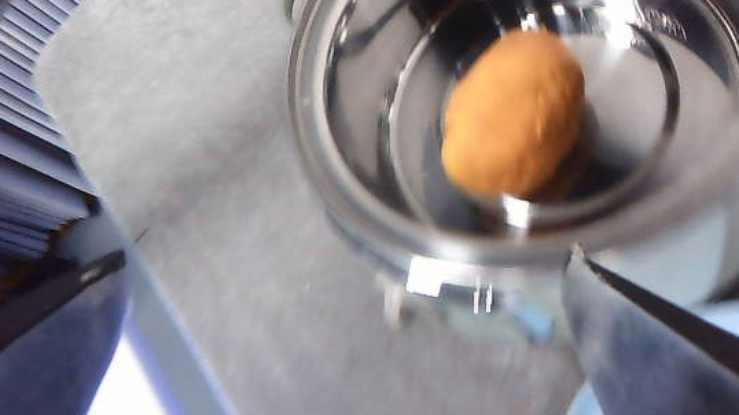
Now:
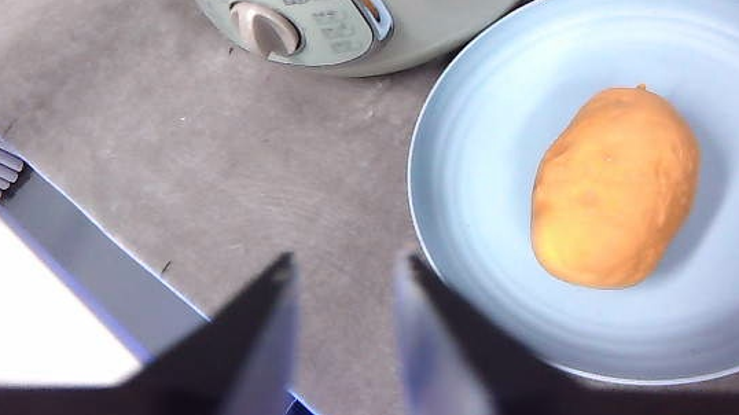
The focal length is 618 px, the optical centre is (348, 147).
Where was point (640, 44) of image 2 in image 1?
out of view
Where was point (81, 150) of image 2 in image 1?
[205, 288]
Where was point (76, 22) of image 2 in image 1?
[212, 134]
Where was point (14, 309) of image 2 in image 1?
out of view
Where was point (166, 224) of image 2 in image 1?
[279, 409]
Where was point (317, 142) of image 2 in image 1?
[446, 370]
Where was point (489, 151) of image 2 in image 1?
out of view
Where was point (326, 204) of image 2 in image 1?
out of view
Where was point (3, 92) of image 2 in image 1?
[138, 193]
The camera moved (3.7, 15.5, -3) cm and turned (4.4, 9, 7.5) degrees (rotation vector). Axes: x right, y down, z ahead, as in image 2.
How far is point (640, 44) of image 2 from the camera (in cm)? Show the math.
Same point in image 1: out of view, so can't triangulate
Depth ≈ 32.4 cm
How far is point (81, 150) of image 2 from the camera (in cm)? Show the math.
Same point in image 1: (205, 288)
Lens distortion: small
With the camera's turn undone = (205, 288) rotated by (-4.4, -9, -7.5) degrees = (118, 373)
Shift in y = 373 − 150 = 223 px
Pixels from centre = 373 − 147 = 226 px
Depth = (focal length × move down − pixels from centre × move ahead) / shift = (618 × 15.5 − 226 × (-3)) / 223 = (9579 − (-678)) / 223 = 10257 / 223 = 46.0 cm
